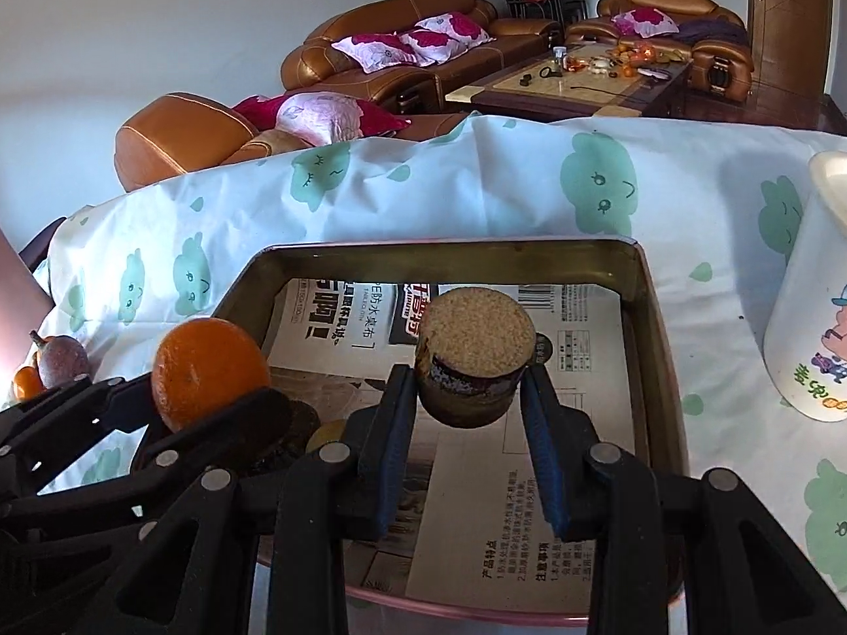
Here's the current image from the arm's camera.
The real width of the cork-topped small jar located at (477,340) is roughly 0.03 meters.
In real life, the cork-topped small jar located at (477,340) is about 0.04 meters long.
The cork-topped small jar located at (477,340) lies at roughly 0.11 meters from the camera.
